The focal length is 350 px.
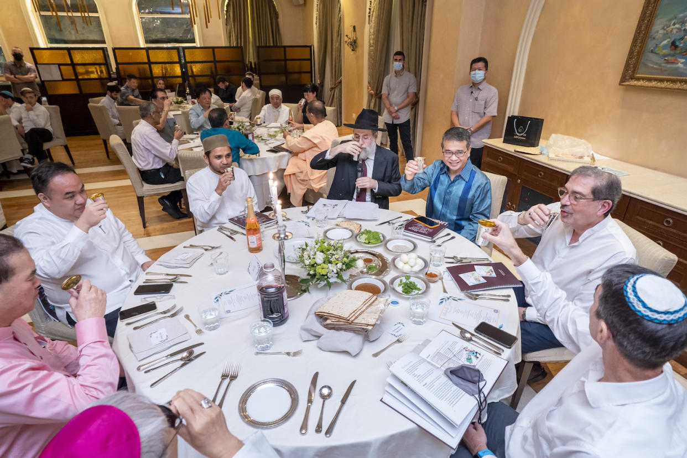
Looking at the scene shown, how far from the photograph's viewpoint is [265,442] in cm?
96

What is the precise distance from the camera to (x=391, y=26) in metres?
7.36

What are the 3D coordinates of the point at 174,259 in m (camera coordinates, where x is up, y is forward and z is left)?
(-0.17, 1.93, 0.94)

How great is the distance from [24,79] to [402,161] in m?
8.68

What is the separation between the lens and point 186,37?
10836 millimetres

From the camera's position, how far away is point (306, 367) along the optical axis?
126 centimetres

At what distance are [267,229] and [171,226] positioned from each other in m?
2.68

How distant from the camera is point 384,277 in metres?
1.79

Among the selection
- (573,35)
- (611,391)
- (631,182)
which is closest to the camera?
(611,391)

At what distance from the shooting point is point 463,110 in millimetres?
4801

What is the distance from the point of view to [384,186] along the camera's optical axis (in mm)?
3002

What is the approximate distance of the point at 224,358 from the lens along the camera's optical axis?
131 centimetres

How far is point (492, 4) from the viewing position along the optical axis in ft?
15.2

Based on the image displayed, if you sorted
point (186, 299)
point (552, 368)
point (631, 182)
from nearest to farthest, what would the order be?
point (186, 299), point (552, 368), point (631, 182)

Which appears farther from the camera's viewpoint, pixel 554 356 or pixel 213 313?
pixel 554 356

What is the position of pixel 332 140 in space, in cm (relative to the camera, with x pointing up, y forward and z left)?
(98, 388, 12)

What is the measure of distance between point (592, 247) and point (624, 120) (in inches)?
91.9

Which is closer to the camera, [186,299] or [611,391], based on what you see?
[611,391]

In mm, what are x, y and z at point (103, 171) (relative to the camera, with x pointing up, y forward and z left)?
(1061, 6449, 4443)

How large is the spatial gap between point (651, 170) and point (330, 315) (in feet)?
11.5

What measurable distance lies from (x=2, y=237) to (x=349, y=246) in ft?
4.98

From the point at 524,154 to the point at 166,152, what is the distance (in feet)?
13.7
